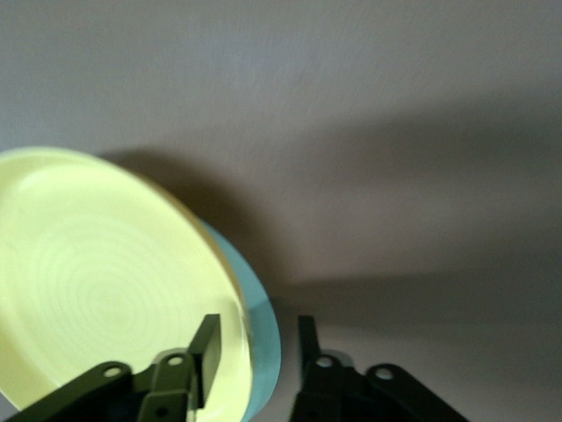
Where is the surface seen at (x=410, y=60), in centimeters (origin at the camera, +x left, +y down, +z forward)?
(-5.3, -6.4, 14.2)

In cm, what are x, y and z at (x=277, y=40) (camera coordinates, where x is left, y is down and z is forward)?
(0.3, -7.8, 15.3)

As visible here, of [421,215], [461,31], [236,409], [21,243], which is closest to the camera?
[461,31]

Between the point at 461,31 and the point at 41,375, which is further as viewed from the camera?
the point at 41,375

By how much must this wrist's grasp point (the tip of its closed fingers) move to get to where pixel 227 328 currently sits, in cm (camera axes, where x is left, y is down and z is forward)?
(1.8, 0.1, 1.4)

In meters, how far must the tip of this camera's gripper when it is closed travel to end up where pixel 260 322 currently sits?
0.02

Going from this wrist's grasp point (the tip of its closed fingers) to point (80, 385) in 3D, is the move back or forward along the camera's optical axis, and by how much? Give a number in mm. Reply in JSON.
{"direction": "back", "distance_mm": 61}

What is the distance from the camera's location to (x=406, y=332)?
0.18 metres

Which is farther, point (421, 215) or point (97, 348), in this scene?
point (97, 348)

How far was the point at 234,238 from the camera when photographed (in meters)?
0.19

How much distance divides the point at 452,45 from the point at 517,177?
62 millimetres

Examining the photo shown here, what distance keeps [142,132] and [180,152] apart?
24mm

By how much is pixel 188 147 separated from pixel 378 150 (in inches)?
3.80

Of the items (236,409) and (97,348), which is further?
(97,348)

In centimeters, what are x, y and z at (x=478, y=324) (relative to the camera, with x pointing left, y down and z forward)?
(-9.6, 5.6, 16.6)

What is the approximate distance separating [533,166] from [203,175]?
153 millimetres

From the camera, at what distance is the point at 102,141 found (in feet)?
0.63

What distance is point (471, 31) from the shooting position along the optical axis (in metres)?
0.13

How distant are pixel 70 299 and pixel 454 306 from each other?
21.8 centimetres

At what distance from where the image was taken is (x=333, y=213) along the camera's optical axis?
6.65 inches

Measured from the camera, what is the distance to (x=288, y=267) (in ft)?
0.60

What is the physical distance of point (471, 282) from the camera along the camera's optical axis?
161 millimetres

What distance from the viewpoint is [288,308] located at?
0.19 meters

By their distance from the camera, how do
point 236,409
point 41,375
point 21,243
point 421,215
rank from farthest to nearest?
point 41,375
point 21,243
point 236,409
point 421,215

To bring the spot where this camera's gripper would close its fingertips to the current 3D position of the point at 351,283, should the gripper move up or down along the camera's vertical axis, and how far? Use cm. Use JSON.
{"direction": "up", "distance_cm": 2.3}

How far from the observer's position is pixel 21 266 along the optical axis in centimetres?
20.7

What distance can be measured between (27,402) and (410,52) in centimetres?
29.9
